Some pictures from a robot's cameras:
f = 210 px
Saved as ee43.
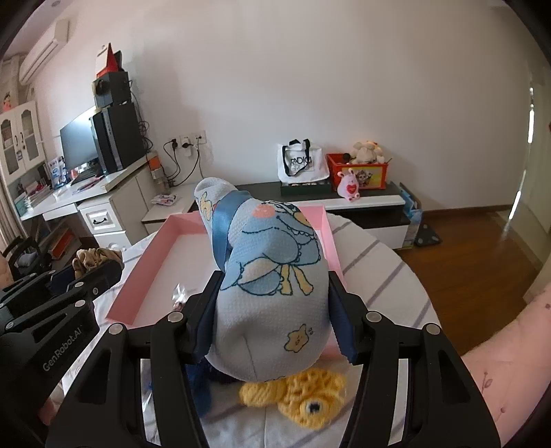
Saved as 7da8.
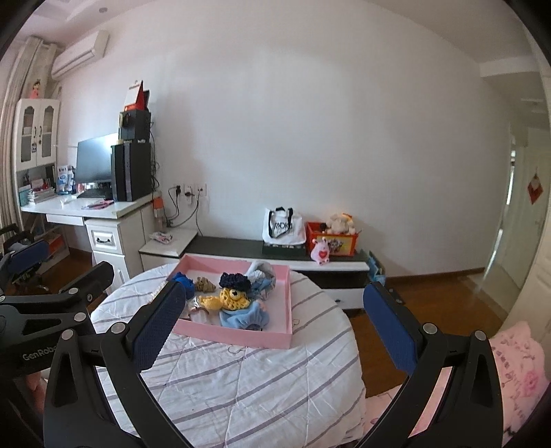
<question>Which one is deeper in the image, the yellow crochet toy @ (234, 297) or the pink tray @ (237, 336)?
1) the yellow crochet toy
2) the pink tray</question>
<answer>1</answer>
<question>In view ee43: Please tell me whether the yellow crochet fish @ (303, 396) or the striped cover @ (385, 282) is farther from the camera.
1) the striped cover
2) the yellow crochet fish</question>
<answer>1</answer>
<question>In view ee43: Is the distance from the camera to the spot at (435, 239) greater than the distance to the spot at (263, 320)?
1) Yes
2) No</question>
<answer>1</answer>
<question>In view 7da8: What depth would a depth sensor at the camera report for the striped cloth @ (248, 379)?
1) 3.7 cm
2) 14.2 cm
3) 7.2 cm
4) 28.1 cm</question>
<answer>4</answer>
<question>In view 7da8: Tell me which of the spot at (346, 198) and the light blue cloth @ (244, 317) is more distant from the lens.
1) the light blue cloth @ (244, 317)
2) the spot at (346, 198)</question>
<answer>2</answer>
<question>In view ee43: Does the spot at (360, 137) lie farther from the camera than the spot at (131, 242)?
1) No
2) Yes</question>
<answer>2</answer>
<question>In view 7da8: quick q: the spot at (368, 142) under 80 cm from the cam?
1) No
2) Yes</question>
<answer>1</answer>
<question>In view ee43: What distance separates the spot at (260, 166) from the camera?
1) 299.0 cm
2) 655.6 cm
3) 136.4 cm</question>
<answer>3</answer>
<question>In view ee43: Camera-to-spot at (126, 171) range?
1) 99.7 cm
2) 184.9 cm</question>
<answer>1</answer>
